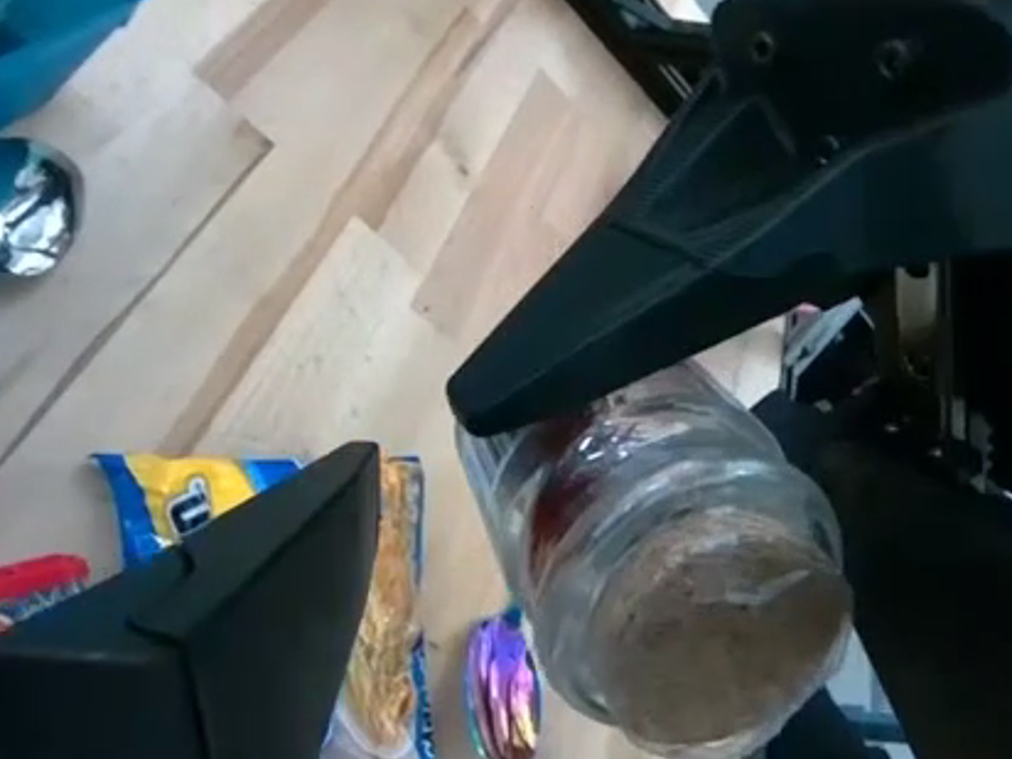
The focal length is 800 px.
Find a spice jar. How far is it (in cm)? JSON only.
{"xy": [664, 536], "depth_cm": 8.4}
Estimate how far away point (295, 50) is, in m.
0.365
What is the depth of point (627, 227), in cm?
11.2
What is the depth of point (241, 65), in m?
0.341
